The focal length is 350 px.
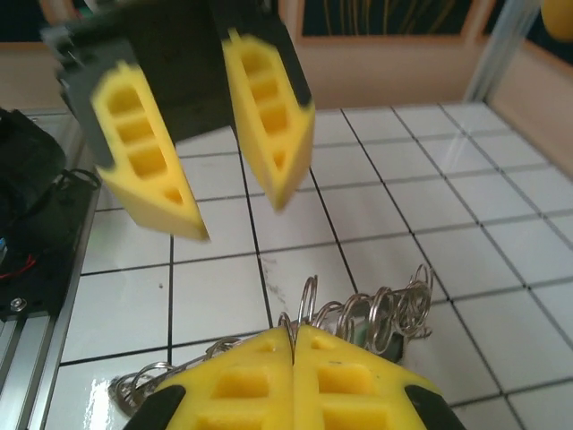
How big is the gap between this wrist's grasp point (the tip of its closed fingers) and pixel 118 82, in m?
0.106

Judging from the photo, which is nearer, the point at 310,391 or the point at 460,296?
the point at 310,391

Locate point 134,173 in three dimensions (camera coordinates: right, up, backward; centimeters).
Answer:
(-5.1, 1.5, -11.8)

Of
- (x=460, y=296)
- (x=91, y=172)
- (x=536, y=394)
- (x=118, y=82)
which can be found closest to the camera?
(x=118, y=82)

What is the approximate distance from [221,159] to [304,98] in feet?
1.399

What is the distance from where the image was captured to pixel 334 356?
7.3cm

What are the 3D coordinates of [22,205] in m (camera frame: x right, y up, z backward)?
(-0.244, 0.012, -0.324)

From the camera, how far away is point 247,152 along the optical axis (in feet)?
0.511

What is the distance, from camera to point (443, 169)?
55.1 cm

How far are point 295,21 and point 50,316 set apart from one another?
1.808 feet

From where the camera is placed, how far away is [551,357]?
35.0cm

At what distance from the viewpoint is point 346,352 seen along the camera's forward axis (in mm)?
75

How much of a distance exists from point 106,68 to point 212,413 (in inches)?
4.78

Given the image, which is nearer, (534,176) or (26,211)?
(26,211)

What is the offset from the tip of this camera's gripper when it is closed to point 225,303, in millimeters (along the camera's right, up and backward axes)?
(-67, -55, -281)

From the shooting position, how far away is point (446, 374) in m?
0.334

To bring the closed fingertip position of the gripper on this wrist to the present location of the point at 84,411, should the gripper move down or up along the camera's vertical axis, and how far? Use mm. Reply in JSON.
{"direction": "down", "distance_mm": 129}

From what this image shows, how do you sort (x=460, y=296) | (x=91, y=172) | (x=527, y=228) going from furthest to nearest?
(x=91, y=172)
(x=527, y=228)
(x=460, y=296)

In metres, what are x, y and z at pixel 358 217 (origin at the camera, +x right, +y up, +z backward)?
(0.096, 0.002, -0.471)

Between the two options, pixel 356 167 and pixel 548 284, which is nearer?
pixel 548 284

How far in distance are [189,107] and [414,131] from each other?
53.8cm

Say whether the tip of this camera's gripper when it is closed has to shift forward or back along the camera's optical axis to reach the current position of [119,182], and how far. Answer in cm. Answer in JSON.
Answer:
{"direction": "forward", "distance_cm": 2.3}

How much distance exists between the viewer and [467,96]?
2.482ft

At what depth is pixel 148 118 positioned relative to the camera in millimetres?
121

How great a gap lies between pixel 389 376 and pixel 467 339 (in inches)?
13.76

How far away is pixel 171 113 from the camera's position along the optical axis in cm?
16.8

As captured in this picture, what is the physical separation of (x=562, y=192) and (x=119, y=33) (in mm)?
621
